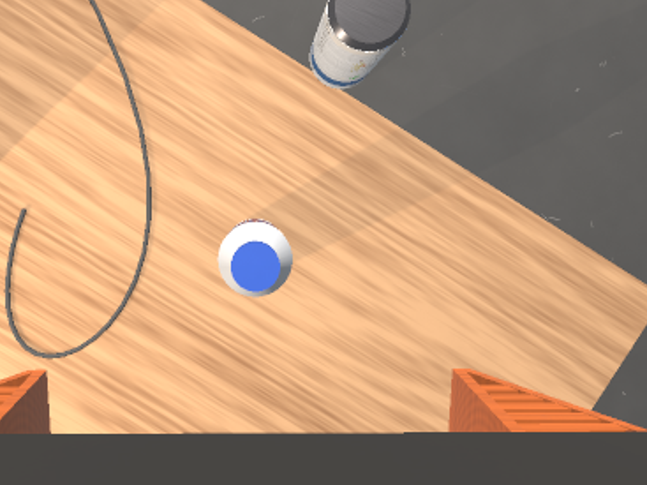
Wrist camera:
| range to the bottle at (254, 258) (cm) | 35.9 |
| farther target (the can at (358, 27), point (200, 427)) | point (200, 427) |
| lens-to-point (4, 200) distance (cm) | 48.4 |
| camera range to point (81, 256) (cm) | 49.4 |
